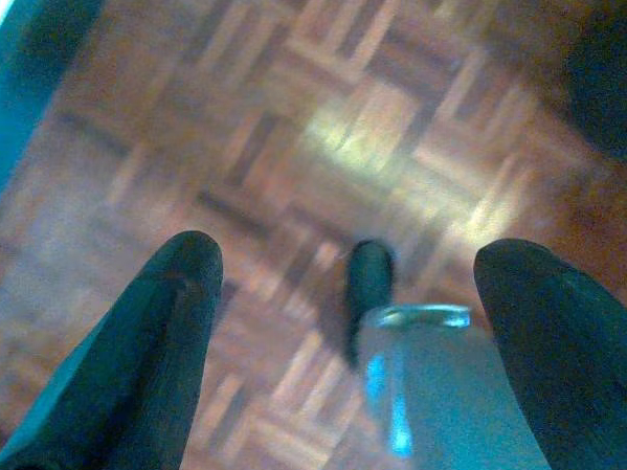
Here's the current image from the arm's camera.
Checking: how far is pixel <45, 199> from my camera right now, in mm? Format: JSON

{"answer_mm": 629}

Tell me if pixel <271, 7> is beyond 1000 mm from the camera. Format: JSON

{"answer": false}

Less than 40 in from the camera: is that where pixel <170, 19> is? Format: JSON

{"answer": true}

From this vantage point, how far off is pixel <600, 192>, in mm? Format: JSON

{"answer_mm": 613}

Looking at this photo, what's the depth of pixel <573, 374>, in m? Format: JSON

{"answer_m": 0.065}

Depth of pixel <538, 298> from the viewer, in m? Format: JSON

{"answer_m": 0.077}

